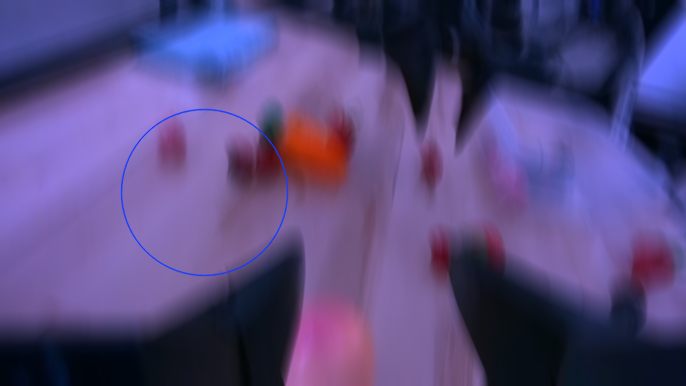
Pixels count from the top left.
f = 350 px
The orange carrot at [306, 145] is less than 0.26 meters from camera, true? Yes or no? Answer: no
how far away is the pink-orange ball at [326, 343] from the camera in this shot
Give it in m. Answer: 0.186 meters
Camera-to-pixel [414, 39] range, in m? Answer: 0.271 meters
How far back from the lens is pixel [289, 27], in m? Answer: 0.677 meters
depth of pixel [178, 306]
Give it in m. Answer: 0.224 meters
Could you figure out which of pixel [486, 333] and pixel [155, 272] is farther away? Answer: pixel [155, 272]
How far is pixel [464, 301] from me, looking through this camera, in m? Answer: 0.094 meters
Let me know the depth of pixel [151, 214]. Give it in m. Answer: 0.273 meters
